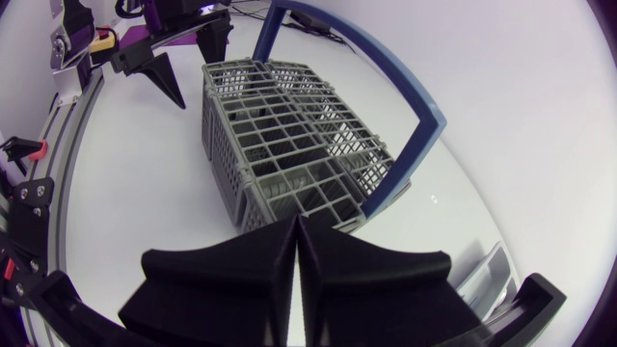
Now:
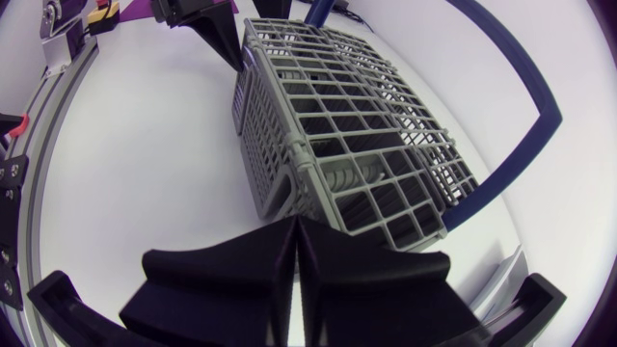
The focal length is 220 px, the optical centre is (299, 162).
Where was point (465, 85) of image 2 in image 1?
[441, 99]
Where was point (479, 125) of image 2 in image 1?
[457, 135]
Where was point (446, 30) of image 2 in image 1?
[423, 47]
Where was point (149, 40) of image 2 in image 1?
hidden
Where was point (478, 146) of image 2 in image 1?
[457, 154]
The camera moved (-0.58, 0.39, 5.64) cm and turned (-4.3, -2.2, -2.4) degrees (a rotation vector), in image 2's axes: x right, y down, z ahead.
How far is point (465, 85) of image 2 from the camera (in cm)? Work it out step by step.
In image 1: (441, 99)
Lens distortion: too large to triangulate
Estimated depth ≈ 48.5 cm
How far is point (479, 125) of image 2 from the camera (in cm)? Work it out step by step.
In image 1: (457, 135)
Lens distortion: too large to triangulate
Estimated depth ≈ 46.8 cm
